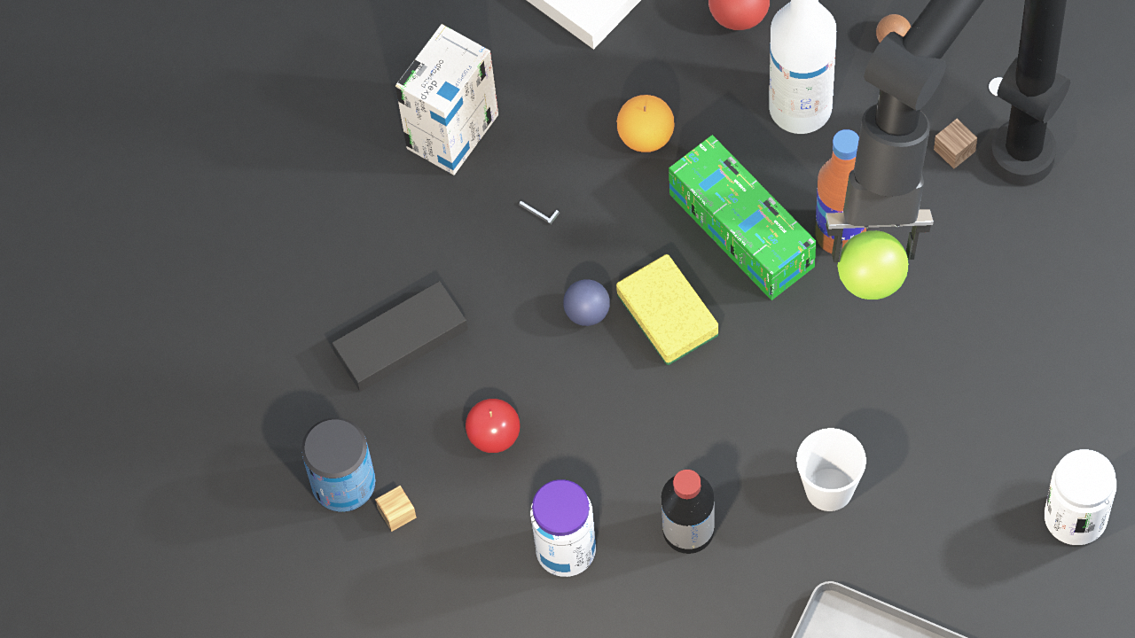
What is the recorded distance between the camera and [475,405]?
3978mm

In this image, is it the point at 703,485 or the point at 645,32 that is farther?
the point at 645,32

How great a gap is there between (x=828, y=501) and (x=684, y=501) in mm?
184

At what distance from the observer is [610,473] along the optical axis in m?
3.982

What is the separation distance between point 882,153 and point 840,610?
1.928 feet

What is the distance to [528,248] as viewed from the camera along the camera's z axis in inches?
161.74

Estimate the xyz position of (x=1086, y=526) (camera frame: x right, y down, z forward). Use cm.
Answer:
(58.0, 23.2, 386.3)

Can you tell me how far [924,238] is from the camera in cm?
409.1

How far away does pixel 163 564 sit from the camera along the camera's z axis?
155.82 inches

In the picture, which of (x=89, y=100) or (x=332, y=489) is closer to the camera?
(x=332, y=489)

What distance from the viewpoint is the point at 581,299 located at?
4018 millimetres

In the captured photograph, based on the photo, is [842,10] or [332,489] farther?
[842,10]

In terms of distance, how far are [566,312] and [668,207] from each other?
19.4cm

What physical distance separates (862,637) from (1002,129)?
65.2cm

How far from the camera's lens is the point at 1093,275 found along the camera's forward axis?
4.062m

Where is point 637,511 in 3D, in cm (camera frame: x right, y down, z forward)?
(8.0, 22.1, 396.0)

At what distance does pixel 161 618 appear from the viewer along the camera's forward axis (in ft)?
12.896
